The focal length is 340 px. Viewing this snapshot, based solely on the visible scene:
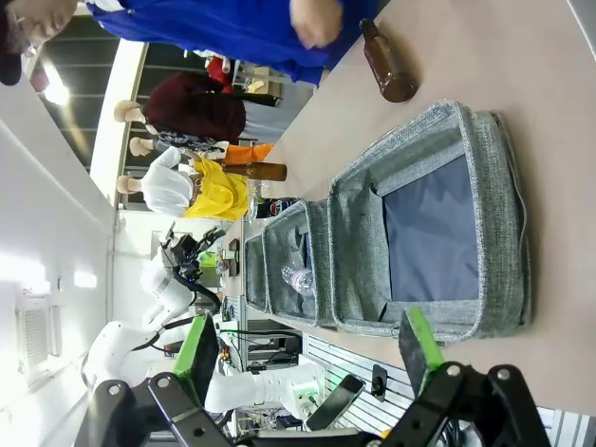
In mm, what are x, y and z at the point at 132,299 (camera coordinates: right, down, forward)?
(-2907, 1321, 5456)

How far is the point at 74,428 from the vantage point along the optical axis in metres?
2.714

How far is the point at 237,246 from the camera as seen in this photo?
2.570 metres

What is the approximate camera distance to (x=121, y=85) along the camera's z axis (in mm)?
5000

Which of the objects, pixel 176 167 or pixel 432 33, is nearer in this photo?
pixel 432 33

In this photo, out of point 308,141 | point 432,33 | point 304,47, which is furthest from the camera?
point 308,141

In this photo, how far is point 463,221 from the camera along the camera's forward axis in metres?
0.355

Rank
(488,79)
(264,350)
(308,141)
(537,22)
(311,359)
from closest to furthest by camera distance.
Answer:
(537,22)
(488,79)
(308,141)
(311,359)
(264,350)

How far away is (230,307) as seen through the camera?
2.793m

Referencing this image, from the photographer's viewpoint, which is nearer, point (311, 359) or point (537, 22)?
point (537, 22)

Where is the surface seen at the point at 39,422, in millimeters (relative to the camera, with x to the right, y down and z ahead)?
(-2253, 1716, 1993)

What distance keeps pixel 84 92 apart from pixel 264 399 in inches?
227.90

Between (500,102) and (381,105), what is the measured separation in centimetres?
25.5

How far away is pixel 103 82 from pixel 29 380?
4.753 meters

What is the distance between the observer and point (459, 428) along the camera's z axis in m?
0.455

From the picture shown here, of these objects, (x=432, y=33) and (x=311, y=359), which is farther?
(x=311, y=359)

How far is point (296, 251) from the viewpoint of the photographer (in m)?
0.830

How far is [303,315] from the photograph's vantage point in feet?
2.298

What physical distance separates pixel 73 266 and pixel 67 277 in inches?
10.13

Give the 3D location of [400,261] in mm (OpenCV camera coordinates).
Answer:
(145, 53, 467)

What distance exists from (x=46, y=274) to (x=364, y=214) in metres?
3.441

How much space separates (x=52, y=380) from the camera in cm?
251.5

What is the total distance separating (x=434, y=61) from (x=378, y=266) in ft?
1.025
